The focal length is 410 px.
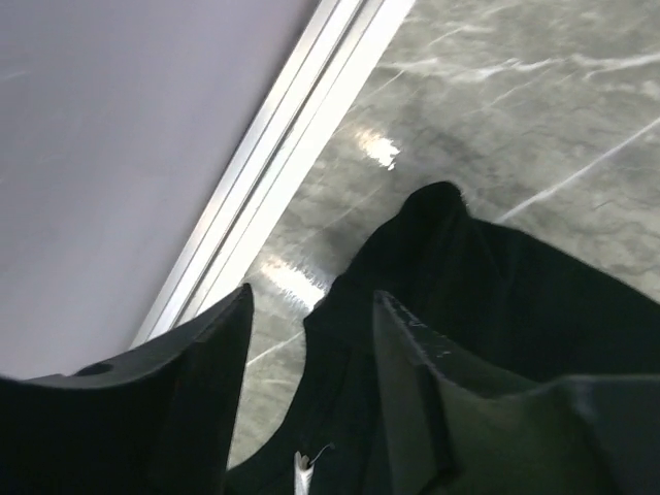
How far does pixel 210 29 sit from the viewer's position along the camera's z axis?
0.449 ft

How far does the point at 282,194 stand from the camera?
20.6 cm

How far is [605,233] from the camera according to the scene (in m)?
0.175

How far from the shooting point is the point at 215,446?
0.103 metres

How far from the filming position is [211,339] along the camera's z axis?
0.099 metres

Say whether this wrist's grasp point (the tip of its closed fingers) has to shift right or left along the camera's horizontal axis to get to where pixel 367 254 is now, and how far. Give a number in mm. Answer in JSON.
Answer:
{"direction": "right", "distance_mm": 25}

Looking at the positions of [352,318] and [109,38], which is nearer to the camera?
[109,38]

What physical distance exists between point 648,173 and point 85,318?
0.845 feet

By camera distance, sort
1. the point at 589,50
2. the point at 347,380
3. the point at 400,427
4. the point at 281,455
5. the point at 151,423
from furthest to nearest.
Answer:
the point at 281,455, the point at 347,380, the point at 589,50, the point at 400,427, the point at 151,423

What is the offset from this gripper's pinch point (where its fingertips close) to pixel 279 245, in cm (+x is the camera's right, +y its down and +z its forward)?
(-1.9, -2.0, 5.9)

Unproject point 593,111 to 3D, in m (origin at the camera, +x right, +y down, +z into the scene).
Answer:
(0.111, -0.058, 0.167)

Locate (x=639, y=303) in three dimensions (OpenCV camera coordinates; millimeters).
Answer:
(136, 23, 174)

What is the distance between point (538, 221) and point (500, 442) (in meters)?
0.155

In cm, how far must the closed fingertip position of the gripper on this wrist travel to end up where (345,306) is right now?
4.9

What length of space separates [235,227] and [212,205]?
0.055ft

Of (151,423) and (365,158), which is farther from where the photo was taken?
(365,158)

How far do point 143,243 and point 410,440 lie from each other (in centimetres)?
15.7

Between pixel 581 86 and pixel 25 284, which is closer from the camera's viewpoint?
pixel 25 284

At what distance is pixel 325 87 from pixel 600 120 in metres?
0.120

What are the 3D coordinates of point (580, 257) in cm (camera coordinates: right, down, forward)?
(11.3, 0.3, 17.9)

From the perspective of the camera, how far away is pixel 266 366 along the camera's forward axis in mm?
223

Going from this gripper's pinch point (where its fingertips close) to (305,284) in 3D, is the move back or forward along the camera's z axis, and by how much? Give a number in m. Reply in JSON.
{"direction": "forward", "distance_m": 0.060}

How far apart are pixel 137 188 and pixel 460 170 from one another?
13.8cm

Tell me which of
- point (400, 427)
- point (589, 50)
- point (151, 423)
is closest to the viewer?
point (151, 423)

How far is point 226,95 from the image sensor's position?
0.172 meters

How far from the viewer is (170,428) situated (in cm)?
7.5

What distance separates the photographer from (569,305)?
17.8 centimetres
